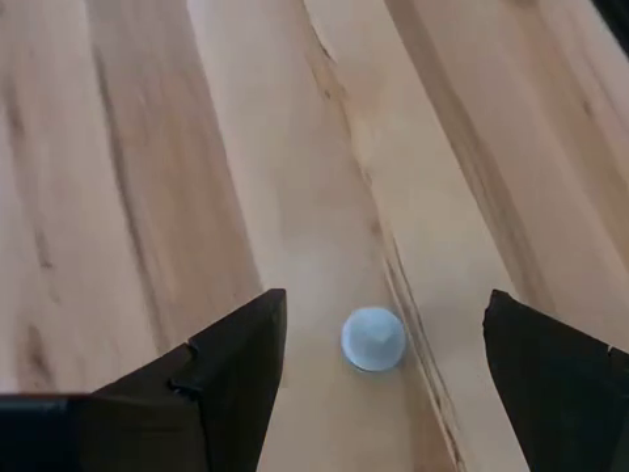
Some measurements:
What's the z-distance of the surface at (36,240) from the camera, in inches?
6.7 in
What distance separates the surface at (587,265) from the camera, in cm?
15.3 cm
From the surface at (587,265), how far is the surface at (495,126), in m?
0.068 m
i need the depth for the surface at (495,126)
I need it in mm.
174 mm
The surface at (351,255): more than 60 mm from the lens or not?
yep
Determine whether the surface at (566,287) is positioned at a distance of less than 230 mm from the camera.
yep
